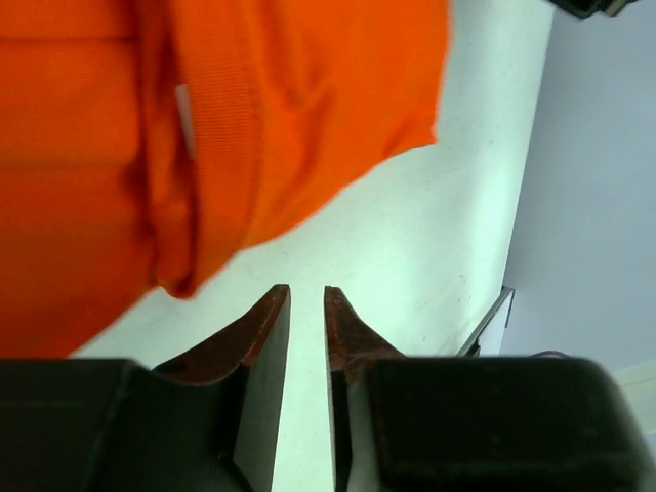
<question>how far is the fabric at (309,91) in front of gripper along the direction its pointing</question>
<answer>The fabric at (309,91): 6.4 cm.</answer>
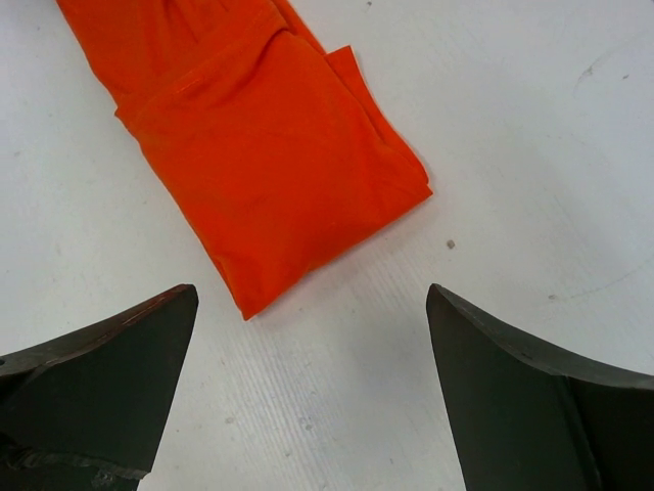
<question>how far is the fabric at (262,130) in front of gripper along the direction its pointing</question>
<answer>The fabric at (262,130): 16.4 cm.</answer>
